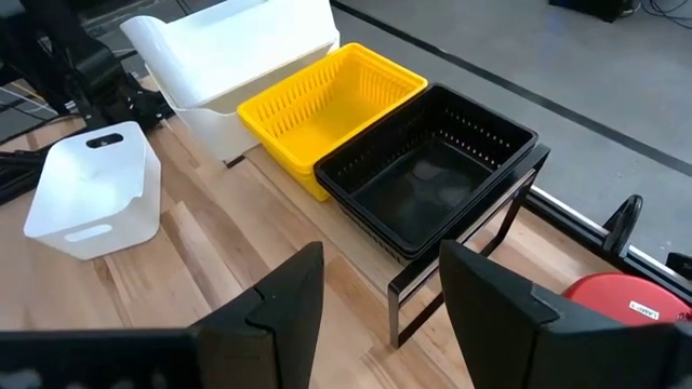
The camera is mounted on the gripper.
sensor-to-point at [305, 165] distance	29.0 cm
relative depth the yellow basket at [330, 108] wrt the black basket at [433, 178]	7.1 cm
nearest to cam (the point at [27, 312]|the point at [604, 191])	The point at [27, 312]
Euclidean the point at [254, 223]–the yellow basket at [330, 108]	22.5 cm
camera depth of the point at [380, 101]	38.4 cm
